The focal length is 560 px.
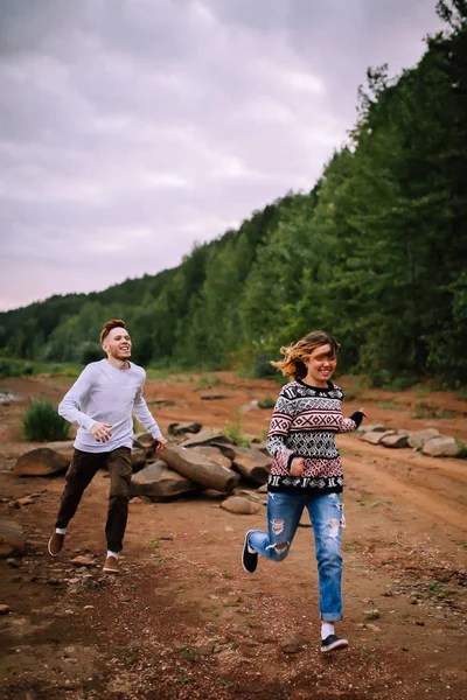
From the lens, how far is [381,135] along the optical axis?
63.5 ft

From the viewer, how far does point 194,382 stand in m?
31.9

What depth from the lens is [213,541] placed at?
5.82m

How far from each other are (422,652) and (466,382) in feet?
49.7

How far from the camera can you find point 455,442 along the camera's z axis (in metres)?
10.2

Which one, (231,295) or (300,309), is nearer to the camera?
(300,309)

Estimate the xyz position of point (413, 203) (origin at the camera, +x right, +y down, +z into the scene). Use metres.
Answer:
(5.49, -4.46, 17.06)

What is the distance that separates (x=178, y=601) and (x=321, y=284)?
22.3 metres

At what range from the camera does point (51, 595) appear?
168 inches

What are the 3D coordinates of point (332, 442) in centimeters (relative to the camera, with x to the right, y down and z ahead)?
(64, 60, 363)

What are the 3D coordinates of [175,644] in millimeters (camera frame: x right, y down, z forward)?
(-363, 1851, 3523)

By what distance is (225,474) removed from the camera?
745 cm

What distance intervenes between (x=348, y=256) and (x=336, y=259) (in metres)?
1.84

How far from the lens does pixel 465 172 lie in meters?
17.4

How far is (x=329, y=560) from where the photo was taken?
3395 millimetres

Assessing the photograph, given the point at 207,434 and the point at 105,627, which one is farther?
the point at 207,434

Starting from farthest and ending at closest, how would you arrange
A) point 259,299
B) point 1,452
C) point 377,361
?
1. point 259,299
2. point 377,361
3. point 1,452

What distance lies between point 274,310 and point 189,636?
29.8m

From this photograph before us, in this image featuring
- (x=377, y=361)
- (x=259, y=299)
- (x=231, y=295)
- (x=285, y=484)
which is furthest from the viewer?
(x=231, y=295)

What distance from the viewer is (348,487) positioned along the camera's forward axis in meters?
8.27

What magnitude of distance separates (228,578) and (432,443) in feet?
22.3

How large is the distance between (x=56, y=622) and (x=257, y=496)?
4189mm

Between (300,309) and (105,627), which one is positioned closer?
(105,627)
